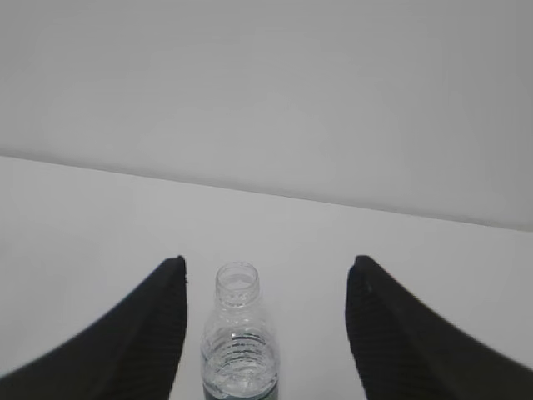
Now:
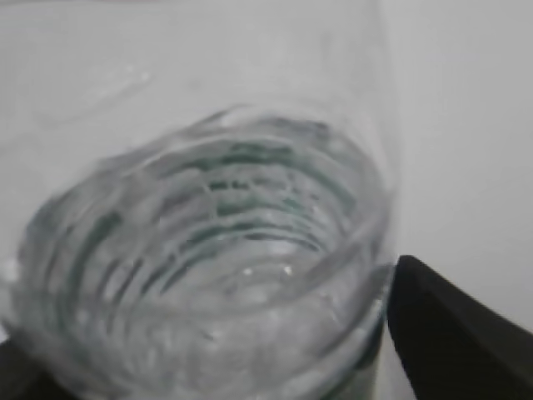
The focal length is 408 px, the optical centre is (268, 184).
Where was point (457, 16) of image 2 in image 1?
[357, 238]
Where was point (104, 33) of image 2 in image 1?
[165, 212]
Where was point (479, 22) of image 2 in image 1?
[366, 245]
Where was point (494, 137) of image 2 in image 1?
hidden
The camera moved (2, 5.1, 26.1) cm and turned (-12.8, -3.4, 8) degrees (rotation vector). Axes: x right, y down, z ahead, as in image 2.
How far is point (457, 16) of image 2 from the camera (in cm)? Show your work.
Match in image 1: (357, 238)
Lens distortion: small
Corrected for the turn = (357, 238) rotated by (12.8, 3.4, -8) degrees = (383, 132)
Shift in y = 132 - 16 = 116 px
Pixels from centre = 132 - 184 = -52 px
Depth = (focal length · move down - pixels from centre · move ahead) / shift = (408 · 5.1 - (-52) · 26.1) / 116 = (2080.8 - (-1357.2)) / 116 = 3438 / 116 = 29.6 cm
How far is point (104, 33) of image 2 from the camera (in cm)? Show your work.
Match in image 1: (165, 212)
Lens distortion: small
Corrected for the turn = (165, 212) rotated by (12.8, 3.4, -8) degrees = (188, 133)
Shift in y = 133 - 33 = 100 px
Pixels from centre = 133 - 184 = -51 px
Depth = (focal length · move down - pixels from centre · move ahead) / shift = (408 · 5.1 - (-51) · 26.1) / 100 = (2080.8 - (-1331.1)) / 100 = 3411.9 / 100 = 34.1 cm
